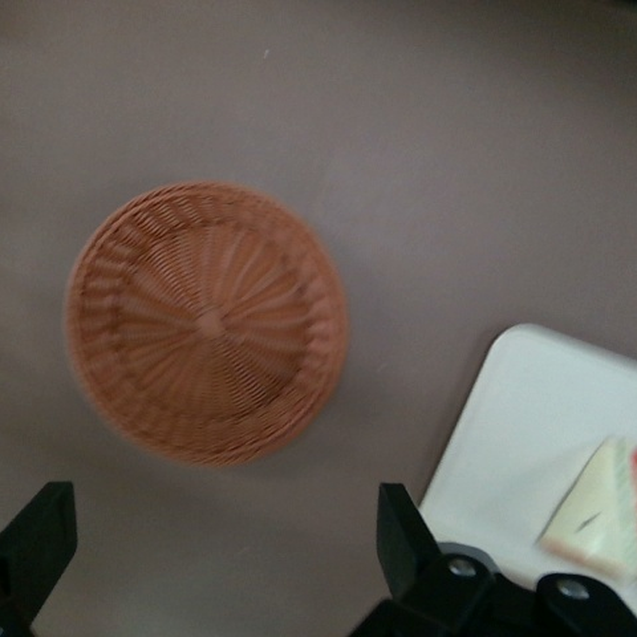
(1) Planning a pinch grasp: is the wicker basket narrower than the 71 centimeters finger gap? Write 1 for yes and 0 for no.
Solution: 1
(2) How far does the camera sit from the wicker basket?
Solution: 56.8 centimeters.
